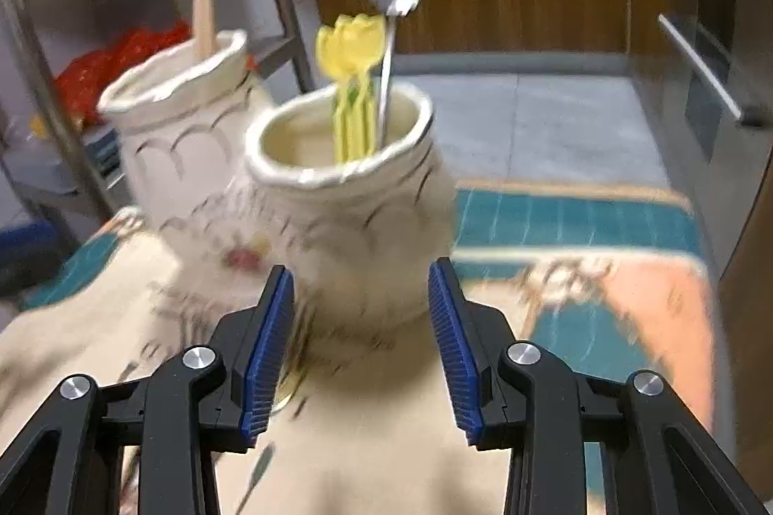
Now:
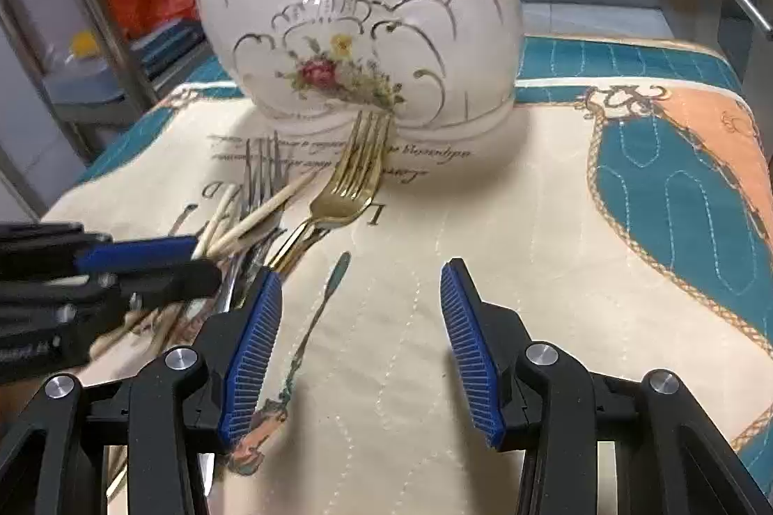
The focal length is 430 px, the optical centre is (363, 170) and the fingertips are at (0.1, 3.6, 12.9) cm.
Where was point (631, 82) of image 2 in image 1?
[575, 253]
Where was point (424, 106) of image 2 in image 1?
[346, 307]
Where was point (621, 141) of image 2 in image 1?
[552, 335]
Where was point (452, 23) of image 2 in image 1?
[371, 243]
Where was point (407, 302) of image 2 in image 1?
[332, 498]
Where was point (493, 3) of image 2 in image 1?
[418, 217]
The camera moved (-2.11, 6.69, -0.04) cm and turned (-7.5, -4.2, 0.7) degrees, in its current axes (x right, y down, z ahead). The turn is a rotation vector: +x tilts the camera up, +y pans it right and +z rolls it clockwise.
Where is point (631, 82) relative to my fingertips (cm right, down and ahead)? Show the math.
Same point in image 1: (575, 253)
Lens distortion: too large to triangulate
Depth ≈ 20.7 cm
Right of the camera ≈ 15.2 cm
Down from the camera ≈ -5.0 cm
Offset = (right, down, depth) - fingertips = (15.2, -5.0, 20.7) - (0.1, 3.6, 12.9) = (15.1, -8.6, 7.8) cm
Is that point where the fingertips would close? no
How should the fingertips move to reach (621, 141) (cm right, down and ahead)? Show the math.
Same point in image 1: (552, 335)
Lens distortion: too large to triangulate
Depth ≈ 18.1 cm
Right of the camera ≈ 12.5 cm
Down from the camera ≈ -1.4 cm
Offset = (right, down, depth) - fingertips = (12.5, -1.4, 18.1) - (0.1, 3.6, 12.9) = (12.4, -5.0, 5.2) cm
Is that point where the fingertips would close? no
